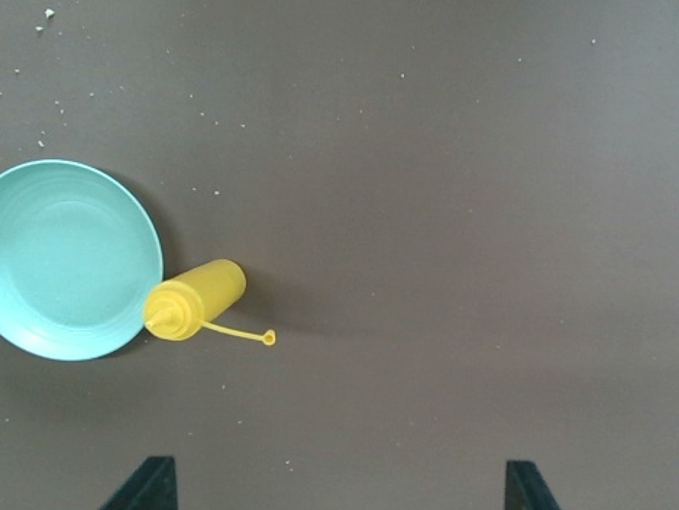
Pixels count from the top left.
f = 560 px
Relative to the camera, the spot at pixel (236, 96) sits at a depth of 21.9 inches.
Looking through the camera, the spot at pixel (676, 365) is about 22.0 inches away.
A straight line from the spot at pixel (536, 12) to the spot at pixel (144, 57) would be 14.9 inches long.
